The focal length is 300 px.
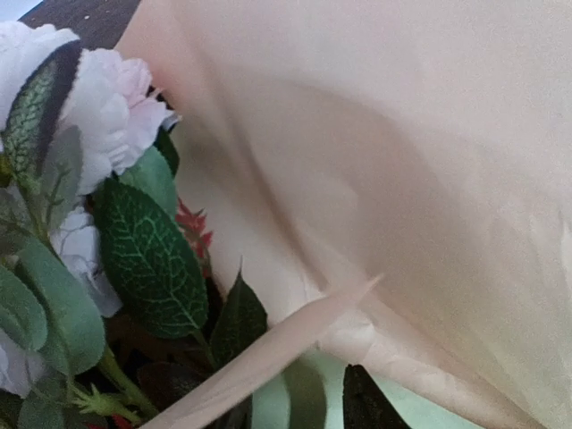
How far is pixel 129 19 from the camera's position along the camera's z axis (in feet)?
0.602

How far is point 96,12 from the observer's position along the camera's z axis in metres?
0.182

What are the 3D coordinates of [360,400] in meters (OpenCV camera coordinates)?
(0.019, 0.049, 0.072)

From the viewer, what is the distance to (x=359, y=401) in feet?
0.239

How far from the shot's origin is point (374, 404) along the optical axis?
6.7 centimetres

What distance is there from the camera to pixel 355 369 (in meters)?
0.086

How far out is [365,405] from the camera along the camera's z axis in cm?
6.8

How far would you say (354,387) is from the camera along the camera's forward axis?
0.260 ft

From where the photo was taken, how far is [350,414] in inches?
3.02

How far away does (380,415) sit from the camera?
0.062 m
